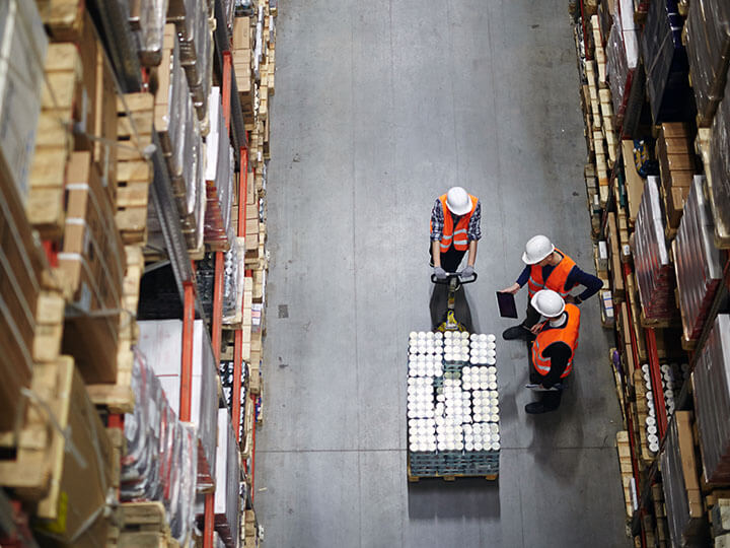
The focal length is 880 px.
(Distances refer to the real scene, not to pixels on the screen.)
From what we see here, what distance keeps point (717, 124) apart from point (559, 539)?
4958 mm

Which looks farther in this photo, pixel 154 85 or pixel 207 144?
pixel 207 144

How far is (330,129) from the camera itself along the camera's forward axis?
1234cm

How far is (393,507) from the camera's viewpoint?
9789 mm

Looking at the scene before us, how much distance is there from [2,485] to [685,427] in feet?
19.6

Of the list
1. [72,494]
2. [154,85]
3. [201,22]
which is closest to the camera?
[72,494]

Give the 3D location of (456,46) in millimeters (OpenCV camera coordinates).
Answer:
(1367, -3391, 13117)

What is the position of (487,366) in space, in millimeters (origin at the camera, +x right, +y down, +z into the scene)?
(1365, 1036, 9836)

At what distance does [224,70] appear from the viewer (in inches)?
349

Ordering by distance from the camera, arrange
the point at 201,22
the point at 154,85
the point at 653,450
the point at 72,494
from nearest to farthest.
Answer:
the point at 72,494 → the point at 154,85 → the point at 201,22 → the point at 653,450

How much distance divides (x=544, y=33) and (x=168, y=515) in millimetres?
10176

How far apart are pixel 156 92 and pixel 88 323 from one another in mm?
2143

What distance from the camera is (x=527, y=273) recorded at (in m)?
9.95

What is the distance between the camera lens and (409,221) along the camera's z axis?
11562 mm

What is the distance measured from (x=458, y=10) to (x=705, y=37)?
6896 millimetres

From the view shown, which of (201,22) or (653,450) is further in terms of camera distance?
(653,450)

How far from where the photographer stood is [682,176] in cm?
811

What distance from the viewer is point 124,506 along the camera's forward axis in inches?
186

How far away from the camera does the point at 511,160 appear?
1201 cm

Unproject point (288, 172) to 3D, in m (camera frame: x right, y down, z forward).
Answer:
(-1.04, -1.39, 11.98)

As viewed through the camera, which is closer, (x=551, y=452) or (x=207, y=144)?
(x=207, y=144)

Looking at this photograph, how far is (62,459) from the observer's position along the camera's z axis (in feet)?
11.1

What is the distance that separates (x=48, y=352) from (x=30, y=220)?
51 centimetres
